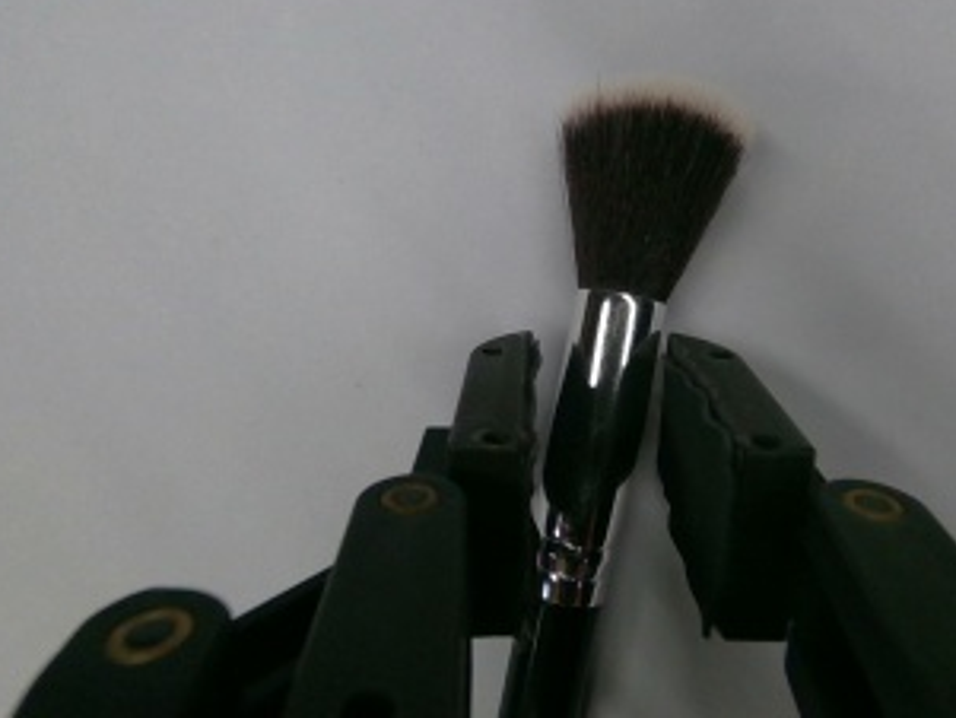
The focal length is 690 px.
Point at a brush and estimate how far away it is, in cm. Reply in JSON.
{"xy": [649, 138], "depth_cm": 8.1}
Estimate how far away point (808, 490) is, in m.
0.065
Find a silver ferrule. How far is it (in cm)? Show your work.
Position in the image: (617, 328)
Edge pixels: (562, 606), (624, 294)
Apparent size = √((624 - 562)² + (606 - 294)²) = 318 px
Physical size ≈ 3.9 cm
Depth = focal length · physical size / apparent size = 690 · 3.9 / 318 = 8.5 cm
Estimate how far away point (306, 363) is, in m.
0.117
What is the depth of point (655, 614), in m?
0.109
